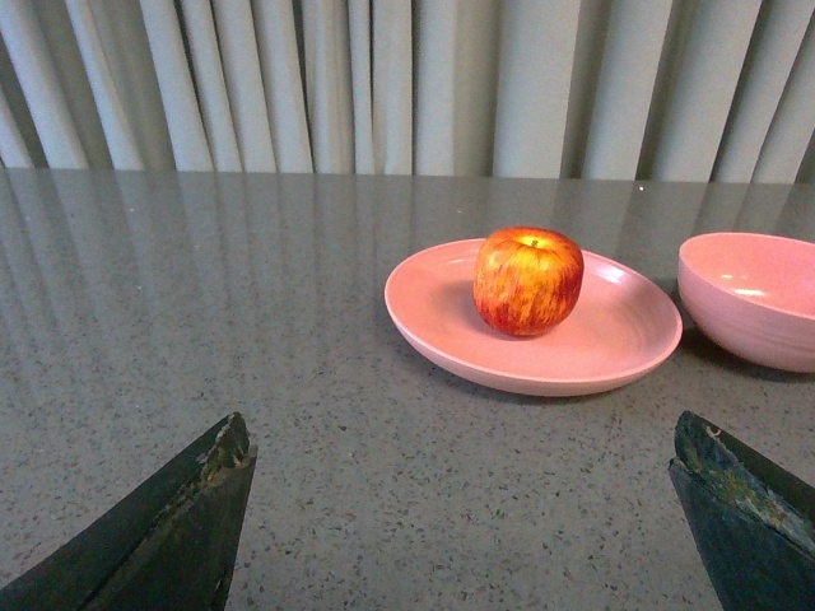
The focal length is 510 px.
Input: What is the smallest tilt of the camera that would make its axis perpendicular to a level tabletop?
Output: ~62 deg.
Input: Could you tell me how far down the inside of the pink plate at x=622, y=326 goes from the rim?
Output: ~2.3 centimetres.
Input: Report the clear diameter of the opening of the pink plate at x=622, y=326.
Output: ~18.3 centimetres.
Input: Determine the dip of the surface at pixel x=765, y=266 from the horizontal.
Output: ~66 deg.
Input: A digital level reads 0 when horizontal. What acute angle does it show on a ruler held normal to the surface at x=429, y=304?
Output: ~67 deg.
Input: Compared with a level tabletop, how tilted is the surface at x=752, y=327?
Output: ~73 deg.
